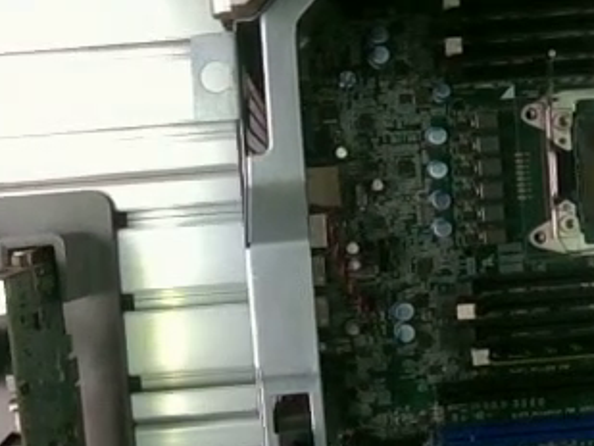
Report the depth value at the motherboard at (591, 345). 337 mm.
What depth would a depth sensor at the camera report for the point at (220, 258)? 366 mm.
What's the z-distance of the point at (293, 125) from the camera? 211 mm.
